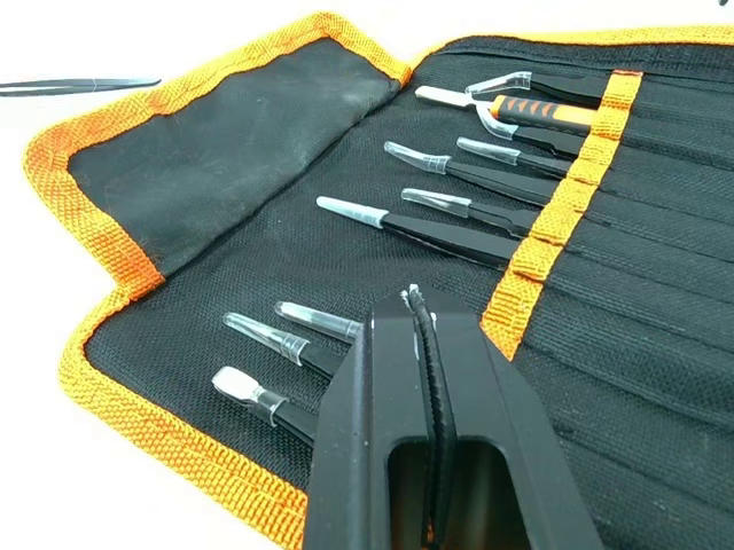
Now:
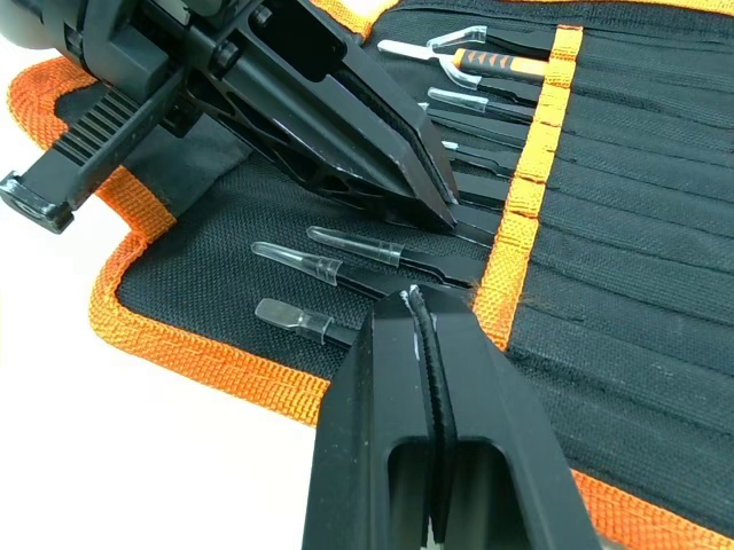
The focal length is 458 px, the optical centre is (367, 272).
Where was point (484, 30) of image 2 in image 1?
[528, 76]
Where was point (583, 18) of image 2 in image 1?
[644, 63]
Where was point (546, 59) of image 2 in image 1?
[596, 107]
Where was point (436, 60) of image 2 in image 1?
[473, 107]
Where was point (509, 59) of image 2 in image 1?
[553, 106]
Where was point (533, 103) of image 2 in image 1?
[573, 156]
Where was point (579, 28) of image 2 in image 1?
[639, 73]
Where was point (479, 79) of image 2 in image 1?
[516, 129]
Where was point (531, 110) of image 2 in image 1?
[568, 164]
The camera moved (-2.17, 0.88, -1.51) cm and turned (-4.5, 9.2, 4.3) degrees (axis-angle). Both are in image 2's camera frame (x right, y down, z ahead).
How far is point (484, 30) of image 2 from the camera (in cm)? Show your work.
Match in image 1: (528, 76)
Lens distortion: small
Without the rotation = (528, 76) rotated by (4.5, -9.2, -4.3) degrees = (437, 32)
Disparity in x = 437 − 484 = -47 px
Pixels from centre = 437 − 367 = 70 px
Depth = (focal length × move right − pixels from centre × move ahead) ÷ disparity = (458 × (-2.17) − 70 × (-1.51)) ÷ (-47) = (-993.86 − (-105.7)) ÷ (-47) = -888.16 ÷ (-47) = 18.9 cm
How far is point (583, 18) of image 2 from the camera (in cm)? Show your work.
Match in image 1: (644, 63)
Lens distortion: small
Without the rotation = (644, 63) rotated by (4.5, -9.2, -4.3) degrees = (544, 19)
Disparity in x = 544 − 583 = -39 px
Pixels from centre = 544 − 367 = 177 px
Depth = (focal length × move right − pixels from centre × move ahead) ÷ disparity = (458 × (-2.17) − 177 × (-1.51)) ÷ (-39) = (-993.86 − (-267.27)) ÷ (-39) = -726.59 ÷ (-39) = 18.6 cm
